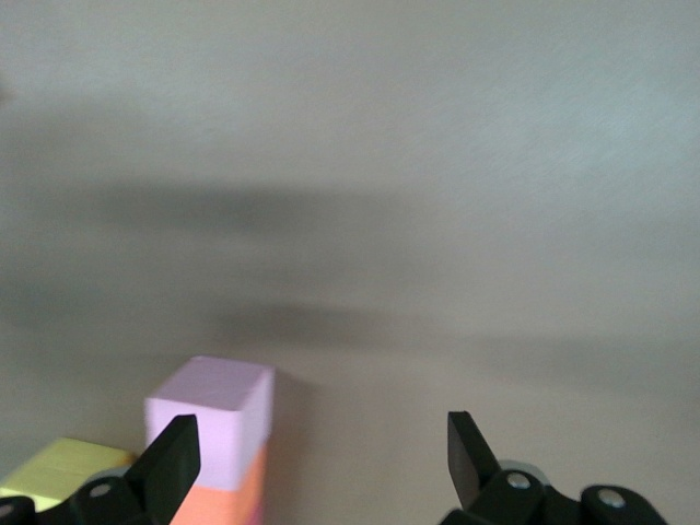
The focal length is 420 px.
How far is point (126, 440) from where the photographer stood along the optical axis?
0.35m

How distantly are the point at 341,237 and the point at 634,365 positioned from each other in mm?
214

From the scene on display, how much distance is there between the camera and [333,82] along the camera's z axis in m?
0.27

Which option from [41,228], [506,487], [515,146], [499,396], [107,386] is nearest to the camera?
[506,487]

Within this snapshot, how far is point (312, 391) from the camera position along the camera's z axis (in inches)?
12.55

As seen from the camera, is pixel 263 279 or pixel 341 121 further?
pixel 263 279

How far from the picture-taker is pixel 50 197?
315mm

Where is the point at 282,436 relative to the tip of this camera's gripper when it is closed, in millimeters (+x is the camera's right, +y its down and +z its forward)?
(-44, 76, 168)

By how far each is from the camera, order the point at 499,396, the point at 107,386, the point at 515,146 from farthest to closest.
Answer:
1. the point at 107,386
2. the point at 499,396
3. the point at 515,146

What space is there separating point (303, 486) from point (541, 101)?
0.33m

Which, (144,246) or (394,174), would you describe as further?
(144,246)

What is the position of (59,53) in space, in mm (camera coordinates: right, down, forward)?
(-203, -146, 291)

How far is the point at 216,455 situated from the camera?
0.27 m

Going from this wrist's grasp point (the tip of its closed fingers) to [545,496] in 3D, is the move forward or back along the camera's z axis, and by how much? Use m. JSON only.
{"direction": "back", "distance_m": 0.064}

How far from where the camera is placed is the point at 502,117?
0.850 ft

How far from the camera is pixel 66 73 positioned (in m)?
0.29

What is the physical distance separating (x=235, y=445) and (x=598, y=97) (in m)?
0.31

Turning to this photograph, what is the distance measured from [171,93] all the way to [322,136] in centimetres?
10.8

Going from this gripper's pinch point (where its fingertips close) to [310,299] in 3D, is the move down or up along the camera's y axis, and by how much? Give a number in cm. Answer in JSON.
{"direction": "up", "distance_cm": 3.5}

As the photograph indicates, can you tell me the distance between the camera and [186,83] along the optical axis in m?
0.28

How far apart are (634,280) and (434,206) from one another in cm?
13.6

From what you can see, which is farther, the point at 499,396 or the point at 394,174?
the point at 499,396

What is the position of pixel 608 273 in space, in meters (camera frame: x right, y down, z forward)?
(0.165, 0.006, 0.270)

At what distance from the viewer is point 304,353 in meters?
0.31

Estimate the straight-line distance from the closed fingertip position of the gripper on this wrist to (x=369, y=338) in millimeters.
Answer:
141

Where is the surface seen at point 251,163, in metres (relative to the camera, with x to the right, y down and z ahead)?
(-0.069, -0.069, 0.288)

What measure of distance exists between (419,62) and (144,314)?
0.27m
